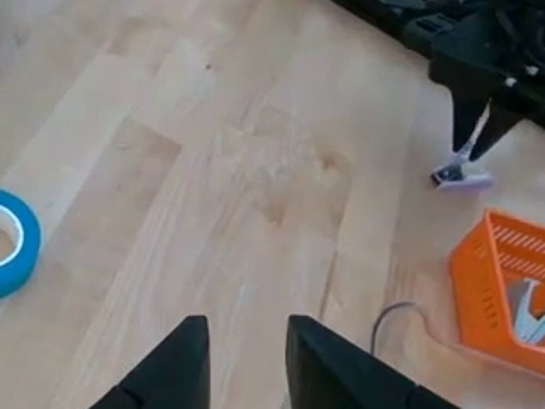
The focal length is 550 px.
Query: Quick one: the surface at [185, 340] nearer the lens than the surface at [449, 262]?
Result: Yes
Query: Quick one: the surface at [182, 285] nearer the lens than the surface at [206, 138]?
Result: Yes
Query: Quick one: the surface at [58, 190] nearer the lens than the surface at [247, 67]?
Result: Yes
